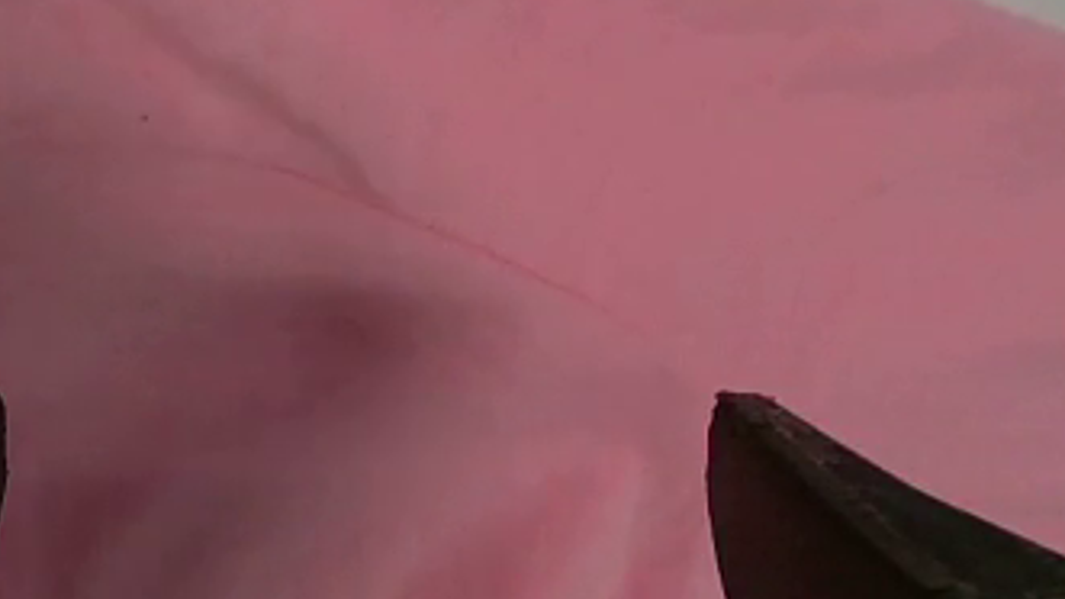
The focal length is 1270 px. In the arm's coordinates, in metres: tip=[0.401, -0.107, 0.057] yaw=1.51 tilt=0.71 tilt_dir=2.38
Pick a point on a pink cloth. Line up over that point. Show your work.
Pink cloth: at (358, 175)
Going straight down, the gripper lands at: (224, 304)
Offset right in the image ≈ 0.021 m
Offset up in the image ≈ 0.016 m
Image right, in the arm's axes = (cos(yaw), sin(yaw)) = (cos(1.51), sin(1.51)) = (0.061, 0.998)
Image up, in the arm's axes = (-sin(yaw), cos(yaw)) = (-0.998, 0.061)
Move = offset right × image right + offset up × image up = 0.021 × (0.061, 0.998) + 0.016 × (-0.998, 0.061) = (-0.015, 0.022) m
New position = tip + move = (0.401, -0.107) + (-0.015, 0.022) = (0.386, -0.085) m
Length of the move = √((-0.015)² + 0.022²) = 0.027 m
Lined up before the move (within 0.02 m)? 0.027 ≥ 0.02, so no
